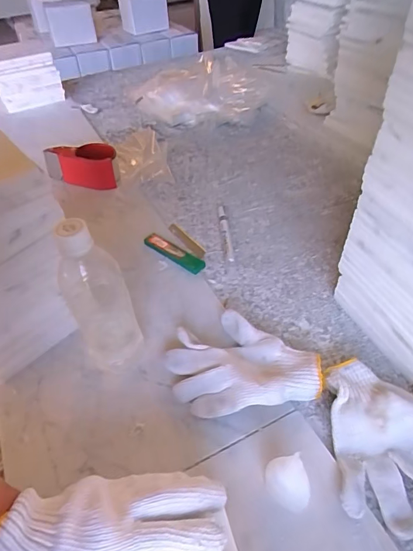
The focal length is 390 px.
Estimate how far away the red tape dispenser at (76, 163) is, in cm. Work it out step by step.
Edge pixels: (46, 166), (117, 166)
Real size across the line of sight ~ 14.0 cm
Size in pixels = 117 - 46 = 71 px
Distance = focal length * real size / size in pixels = 390 * 14.0 / 71 = 76.9 cm
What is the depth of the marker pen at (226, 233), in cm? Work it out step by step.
Edge pixels: (220, 205), (231, 262)
Real size across the line of sight ~ 9.9 cm
Size in pixels = sqrt((231 - 220)**2 + (262 - 205)**2) = 58 px
Distance = focal length * real size / size in pixels = 390 * 9.9 / 58 = 66.6 cm
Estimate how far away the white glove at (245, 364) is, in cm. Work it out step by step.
Edge pixels: (165, 363), (320, 363)
Real size across the line of sight ~ 18.6 cm
Size in pixels = 320 - 165 = 155 px
Distance = focal length * real size / size in pixels = 390 * 18.6 / 155 = 46.8 cm
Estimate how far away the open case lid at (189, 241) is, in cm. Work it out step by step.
Edge pixels: (169, 226), (204, 256)
Real size across the line of sight ~ 8.0 cm
Size in pixels = sqrt((204 - 169)**2 + (256 - 226)**2) = 46 px
Distance = focal length * real size / size in pixels = 390 * 8.0 / 46 = 67.8 cm
